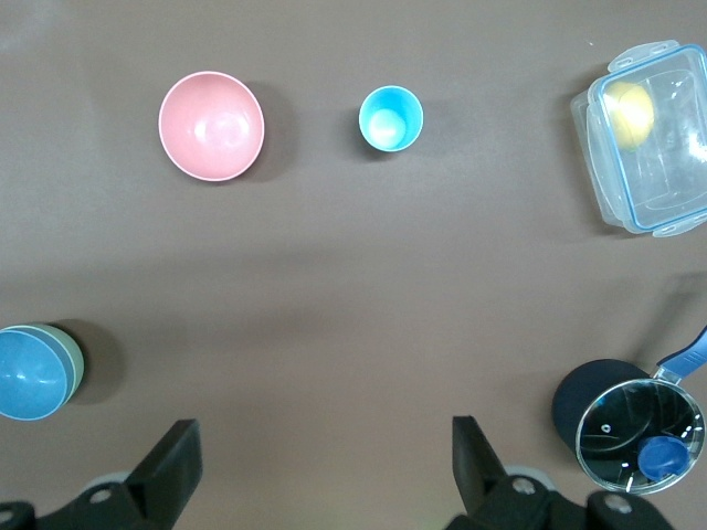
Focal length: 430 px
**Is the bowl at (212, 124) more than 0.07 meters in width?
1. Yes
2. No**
1

